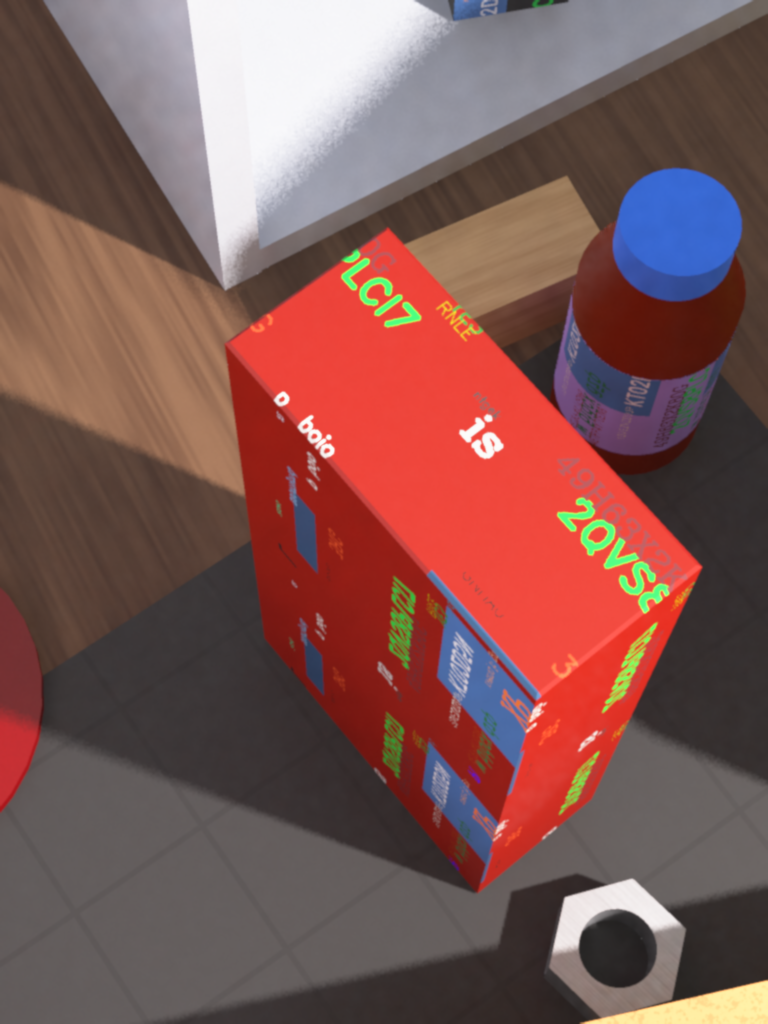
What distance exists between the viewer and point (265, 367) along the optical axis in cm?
38.4

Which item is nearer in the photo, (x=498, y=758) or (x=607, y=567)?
(x=607, y=567)

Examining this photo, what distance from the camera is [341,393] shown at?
1.254 ft

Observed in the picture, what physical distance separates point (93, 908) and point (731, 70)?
0.325 meters

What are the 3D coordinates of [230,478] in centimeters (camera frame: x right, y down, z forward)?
(-4.5, -1.0, 57.9)

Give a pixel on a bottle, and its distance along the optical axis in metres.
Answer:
(651, 320), 0.501 metres

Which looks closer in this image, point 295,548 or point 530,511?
point 530,511

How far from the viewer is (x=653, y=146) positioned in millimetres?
622

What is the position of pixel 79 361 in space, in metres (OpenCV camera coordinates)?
(-0.090, -0.045, 0.592)

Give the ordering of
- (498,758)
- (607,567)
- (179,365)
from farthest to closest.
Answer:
(179,365), (498,758), (607,567)

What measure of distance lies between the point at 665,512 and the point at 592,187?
10.9 centimetres

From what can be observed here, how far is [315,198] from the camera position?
59.9 cm

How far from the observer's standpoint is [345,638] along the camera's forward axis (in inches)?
18.40

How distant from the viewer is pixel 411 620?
0.402 m

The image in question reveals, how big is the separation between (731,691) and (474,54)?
21.3 centimetres

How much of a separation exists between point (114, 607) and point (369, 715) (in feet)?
0.322

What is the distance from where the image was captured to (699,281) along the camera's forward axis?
48.6 centimetres

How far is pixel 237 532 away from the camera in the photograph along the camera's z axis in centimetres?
57.3
